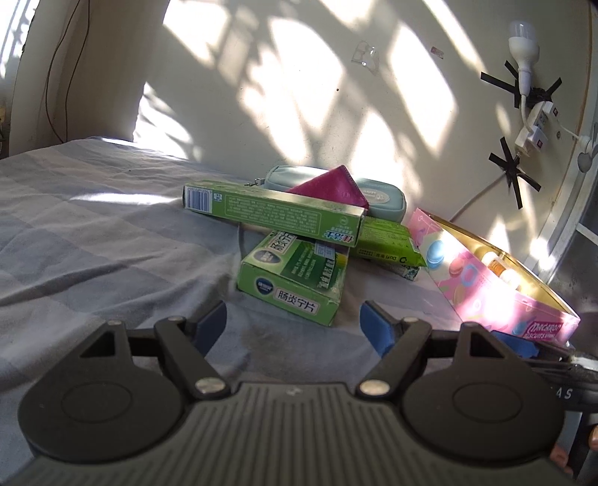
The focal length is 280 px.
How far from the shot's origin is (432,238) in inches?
16.40

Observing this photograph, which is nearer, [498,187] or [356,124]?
[356,124]

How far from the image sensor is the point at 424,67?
423 mm

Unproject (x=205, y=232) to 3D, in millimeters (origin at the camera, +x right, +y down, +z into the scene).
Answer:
(-87, -9, 274)

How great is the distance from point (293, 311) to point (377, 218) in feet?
0.728

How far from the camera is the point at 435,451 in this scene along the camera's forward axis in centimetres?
3.8

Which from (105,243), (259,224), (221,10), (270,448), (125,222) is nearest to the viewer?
(270,448)

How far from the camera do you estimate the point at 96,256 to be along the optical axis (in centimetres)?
17.9

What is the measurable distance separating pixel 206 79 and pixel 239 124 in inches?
4.40

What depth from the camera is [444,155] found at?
0.503 m

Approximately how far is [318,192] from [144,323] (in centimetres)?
25.2

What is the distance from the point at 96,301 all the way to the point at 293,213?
187 mm

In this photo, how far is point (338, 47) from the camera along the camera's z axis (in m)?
0.413

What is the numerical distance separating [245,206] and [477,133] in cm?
53.1

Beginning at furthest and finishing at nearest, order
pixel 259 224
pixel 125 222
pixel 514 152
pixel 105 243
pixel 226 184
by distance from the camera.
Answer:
1. pixel 514 152
2. pixel 226 184
3. pixel 259 224
4. pixel 125 222
5. pixel 105 243

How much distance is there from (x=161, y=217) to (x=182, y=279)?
101 millimetres

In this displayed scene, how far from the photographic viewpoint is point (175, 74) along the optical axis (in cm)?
42.7

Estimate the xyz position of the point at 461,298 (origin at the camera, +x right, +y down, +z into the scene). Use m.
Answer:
(0.218, 0.074, 0.306)

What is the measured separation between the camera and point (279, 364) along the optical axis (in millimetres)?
163

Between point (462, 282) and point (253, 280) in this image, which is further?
point (462, 282)

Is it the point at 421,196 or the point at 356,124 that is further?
the point at 421,196

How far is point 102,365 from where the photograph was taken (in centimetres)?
5.9

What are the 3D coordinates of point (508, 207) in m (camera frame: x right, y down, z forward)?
(0.557, -0.086, 0.554)
